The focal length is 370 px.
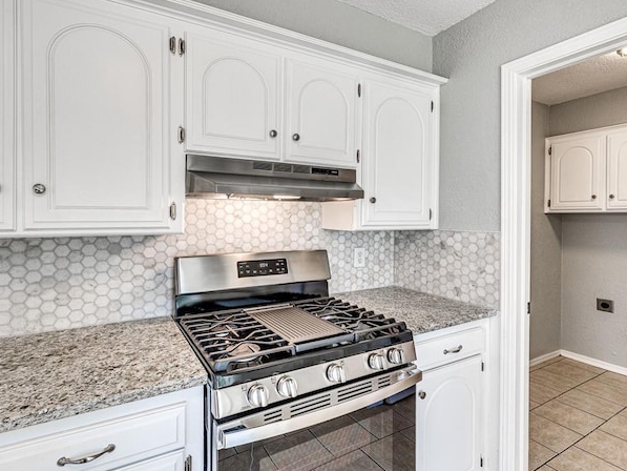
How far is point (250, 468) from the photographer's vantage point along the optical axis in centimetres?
112

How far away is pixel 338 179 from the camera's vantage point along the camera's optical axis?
1789 millimetres

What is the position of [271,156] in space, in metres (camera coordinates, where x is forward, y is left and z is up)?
(1.62, 0.18, 0.34)

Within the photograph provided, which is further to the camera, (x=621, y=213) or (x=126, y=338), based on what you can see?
(x=621, y=213)

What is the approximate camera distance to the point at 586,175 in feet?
11.2

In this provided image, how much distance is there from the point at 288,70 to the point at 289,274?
37.9 inches

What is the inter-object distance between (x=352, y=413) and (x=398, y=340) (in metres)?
0.33

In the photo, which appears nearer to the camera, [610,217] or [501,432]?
[501,432]

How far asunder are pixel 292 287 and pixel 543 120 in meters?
3.32

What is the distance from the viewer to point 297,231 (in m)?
2.07

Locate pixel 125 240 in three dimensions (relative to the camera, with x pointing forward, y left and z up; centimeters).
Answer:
(160, 81, -2)

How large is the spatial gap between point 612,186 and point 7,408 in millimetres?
4125

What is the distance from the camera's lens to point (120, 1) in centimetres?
130

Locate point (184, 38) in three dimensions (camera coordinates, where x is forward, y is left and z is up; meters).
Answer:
(1.43, 0.49, 0.75)

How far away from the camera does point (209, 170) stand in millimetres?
1463

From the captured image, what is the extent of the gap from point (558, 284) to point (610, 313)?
1.59 ft

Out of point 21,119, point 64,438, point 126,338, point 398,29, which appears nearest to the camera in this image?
point 64,438

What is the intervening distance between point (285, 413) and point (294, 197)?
0.94m

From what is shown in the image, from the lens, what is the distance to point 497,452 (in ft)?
6.09

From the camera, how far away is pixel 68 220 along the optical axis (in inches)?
48.6

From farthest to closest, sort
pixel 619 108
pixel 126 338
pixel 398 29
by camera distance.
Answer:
pixel 619 108 → pixel 398 29 → pixel 126 338

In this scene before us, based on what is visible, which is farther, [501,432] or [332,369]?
[501,432]

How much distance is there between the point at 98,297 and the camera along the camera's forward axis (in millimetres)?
1544
